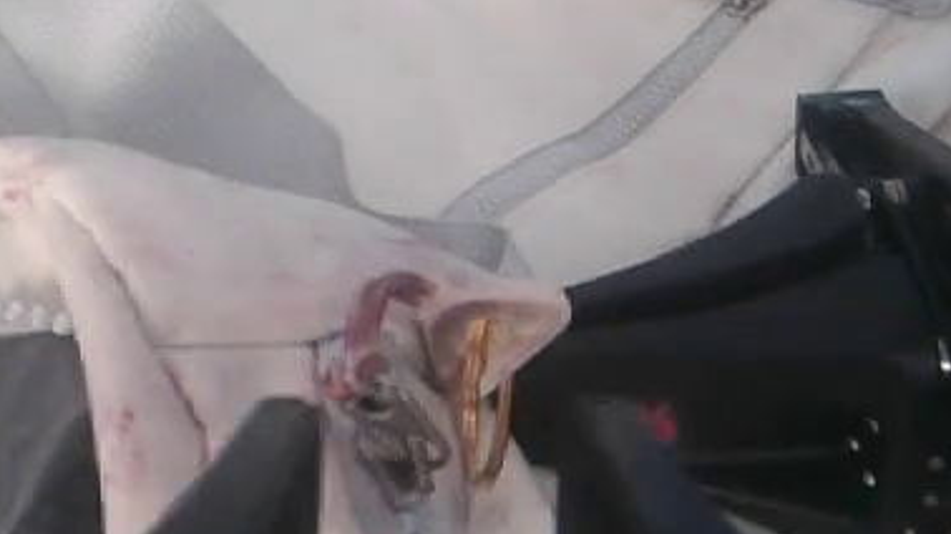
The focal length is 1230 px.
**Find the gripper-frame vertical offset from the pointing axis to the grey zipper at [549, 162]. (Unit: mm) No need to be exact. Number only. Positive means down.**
35

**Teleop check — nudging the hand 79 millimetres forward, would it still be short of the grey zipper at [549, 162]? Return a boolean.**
true

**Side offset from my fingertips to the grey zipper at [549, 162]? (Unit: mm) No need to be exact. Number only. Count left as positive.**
-26

